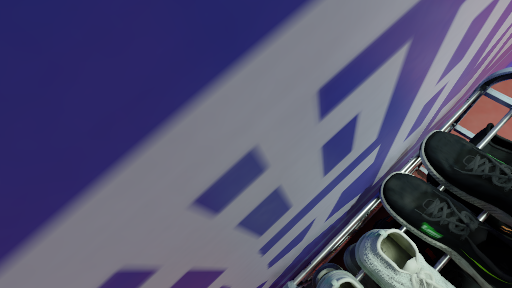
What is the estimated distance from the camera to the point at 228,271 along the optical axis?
0.316 meters

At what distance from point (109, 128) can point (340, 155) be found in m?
0.257

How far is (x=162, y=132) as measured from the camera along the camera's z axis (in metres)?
0.105

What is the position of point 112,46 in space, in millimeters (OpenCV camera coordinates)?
(-38, -26, 73)

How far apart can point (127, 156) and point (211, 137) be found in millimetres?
38

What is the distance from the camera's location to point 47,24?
6.1 cm

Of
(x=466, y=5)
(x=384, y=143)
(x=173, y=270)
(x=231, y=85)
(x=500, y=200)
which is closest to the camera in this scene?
(x=231, y=85)

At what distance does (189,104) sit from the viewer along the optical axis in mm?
105

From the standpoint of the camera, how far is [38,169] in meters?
0.082

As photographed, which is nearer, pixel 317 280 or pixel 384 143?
pixel 384 143

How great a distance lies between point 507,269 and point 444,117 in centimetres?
47.0

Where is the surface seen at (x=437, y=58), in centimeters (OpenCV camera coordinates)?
(19.9, -9.4, 30.2)

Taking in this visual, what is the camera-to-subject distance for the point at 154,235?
0.152 metres

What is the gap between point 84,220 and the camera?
0.108 m

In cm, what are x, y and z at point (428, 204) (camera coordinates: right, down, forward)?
(35.0, 12.3, 55.8)

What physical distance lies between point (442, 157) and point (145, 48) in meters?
0.675

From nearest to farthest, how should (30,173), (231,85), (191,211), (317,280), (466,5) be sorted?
1. (30,173)
2. (231,85)
3. (191,211)
4. (466,5)
5. (317,280)

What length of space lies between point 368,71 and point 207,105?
137 millimetres

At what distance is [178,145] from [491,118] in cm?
157.4

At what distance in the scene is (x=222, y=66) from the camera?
103 mm

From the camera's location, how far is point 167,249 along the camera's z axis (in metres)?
0.174

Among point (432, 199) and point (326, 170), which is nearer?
point (326, 170)

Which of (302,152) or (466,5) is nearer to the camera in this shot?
(302,152)
